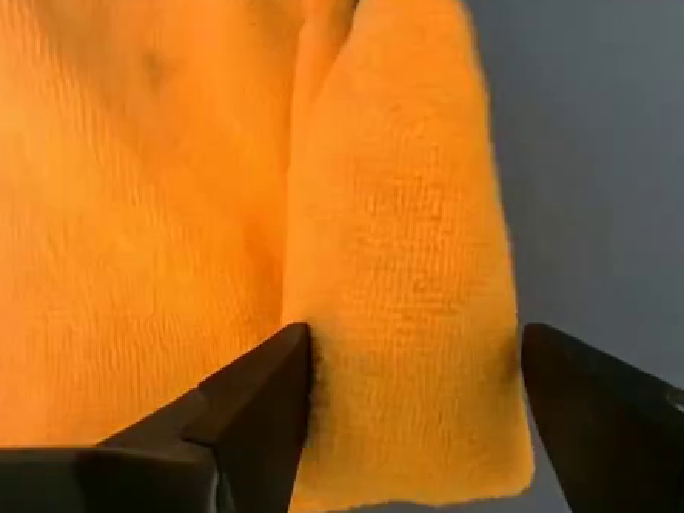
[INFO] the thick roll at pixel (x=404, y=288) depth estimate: 10.5 cm
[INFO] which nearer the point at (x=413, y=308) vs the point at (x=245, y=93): The point at (x=413, y=308)
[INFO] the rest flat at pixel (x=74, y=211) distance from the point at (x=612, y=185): 15.2 cm
